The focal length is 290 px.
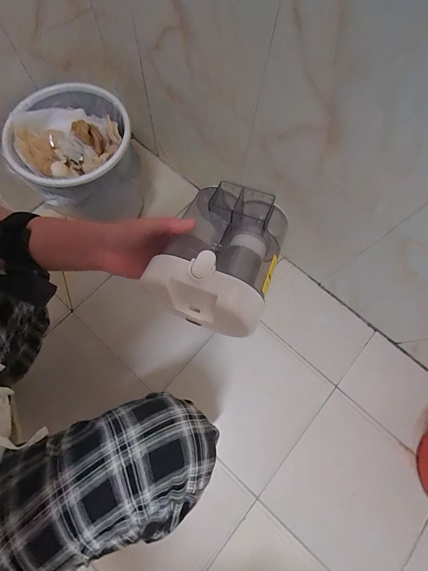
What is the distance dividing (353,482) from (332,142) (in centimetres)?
67.4

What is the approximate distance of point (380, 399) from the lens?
74.4cm

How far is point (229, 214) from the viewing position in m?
0.29

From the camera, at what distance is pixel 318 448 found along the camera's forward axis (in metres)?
0.65

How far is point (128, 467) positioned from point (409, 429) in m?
0.73

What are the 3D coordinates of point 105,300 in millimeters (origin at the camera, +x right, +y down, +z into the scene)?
(-278, 37, 737)

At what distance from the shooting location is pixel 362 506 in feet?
1.96

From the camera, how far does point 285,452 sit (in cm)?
65.2

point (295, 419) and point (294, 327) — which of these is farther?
point (294, 327)

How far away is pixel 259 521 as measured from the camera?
602mm

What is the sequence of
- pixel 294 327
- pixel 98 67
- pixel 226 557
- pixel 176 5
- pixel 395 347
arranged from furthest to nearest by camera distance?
pixel 294 327 > pixel 395 347 > pixel 98 67 > pixel 226 557 > pixel 176 5

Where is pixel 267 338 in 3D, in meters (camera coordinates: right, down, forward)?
(0.131, 0.130, 0.707)

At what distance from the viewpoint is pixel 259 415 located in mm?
677

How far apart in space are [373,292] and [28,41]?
83.3 centimetres

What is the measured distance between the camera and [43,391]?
67.0 cm

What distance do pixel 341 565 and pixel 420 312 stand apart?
529mm

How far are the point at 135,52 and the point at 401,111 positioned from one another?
0.52 meters

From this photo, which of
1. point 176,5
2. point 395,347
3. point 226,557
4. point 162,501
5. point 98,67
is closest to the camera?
point 162,501

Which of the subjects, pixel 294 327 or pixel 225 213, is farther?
pixel 294 327

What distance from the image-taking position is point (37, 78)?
0.56 m

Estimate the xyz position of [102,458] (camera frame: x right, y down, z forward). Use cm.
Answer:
(-10.9, 17.0, 28.1)

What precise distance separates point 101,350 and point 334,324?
615 millimetres

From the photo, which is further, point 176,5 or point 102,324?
point 102,324
